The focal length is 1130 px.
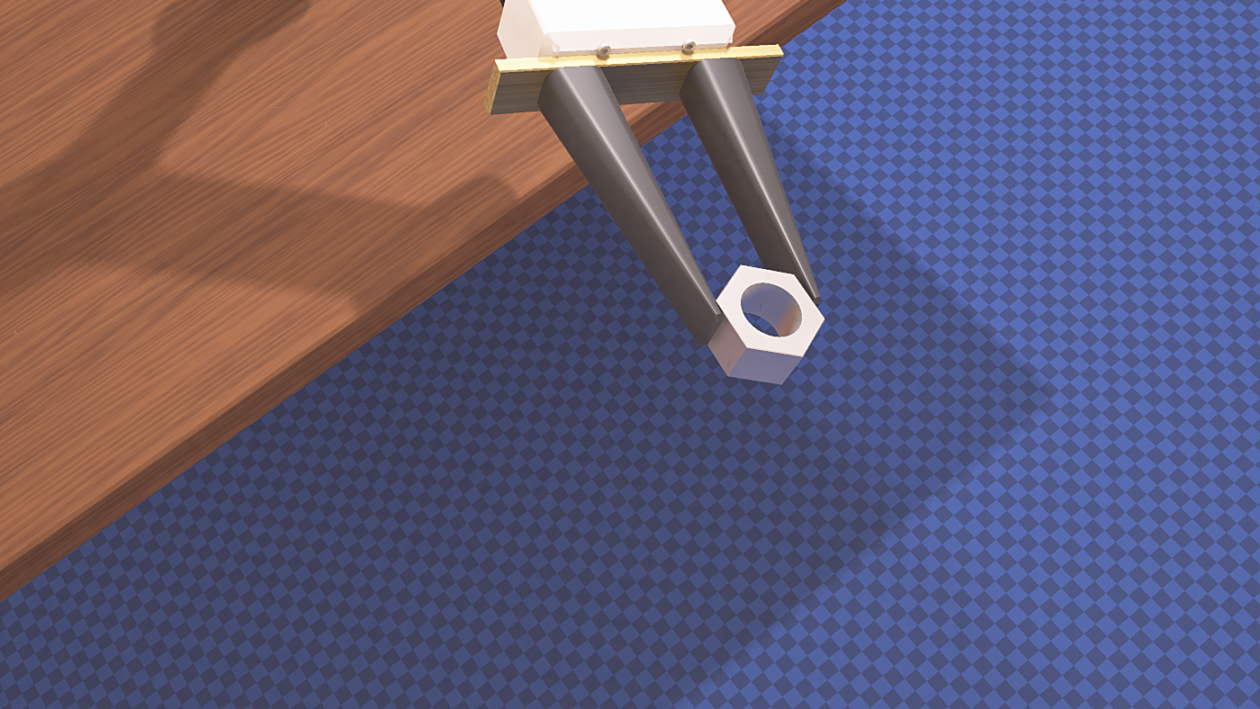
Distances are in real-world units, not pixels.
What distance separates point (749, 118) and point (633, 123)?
24.9 centimetres

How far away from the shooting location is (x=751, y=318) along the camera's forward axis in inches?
50.41

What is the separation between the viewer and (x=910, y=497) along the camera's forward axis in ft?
3.875

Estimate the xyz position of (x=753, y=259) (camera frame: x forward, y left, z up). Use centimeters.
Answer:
(130.9, -14.4, 11.0)

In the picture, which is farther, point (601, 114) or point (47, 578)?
point (47, 578)

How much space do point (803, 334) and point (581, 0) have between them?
0.144 metres

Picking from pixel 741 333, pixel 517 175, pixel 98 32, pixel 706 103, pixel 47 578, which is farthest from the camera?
pixel 47 578

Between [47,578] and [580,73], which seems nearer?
[580,73]

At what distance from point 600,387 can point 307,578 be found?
0.379 meters

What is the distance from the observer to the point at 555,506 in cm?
121.9

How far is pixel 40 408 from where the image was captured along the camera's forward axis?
23.88 inches

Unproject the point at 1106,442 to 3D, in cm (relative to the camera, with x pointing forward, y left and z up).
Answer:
(118.1, -49.9, -9.2)

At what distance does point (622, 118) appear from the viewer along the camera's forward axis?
38.0 cm

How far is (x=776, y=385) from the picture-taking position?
1.246 metres

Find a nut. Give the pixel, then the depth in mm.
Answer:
(777,308), 368 mm

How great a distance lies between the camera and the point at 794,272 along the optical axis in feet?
1.215

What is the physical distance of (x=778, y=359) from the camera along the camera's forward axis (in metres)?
0.349

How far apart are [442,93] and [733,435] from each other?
2.154 ft
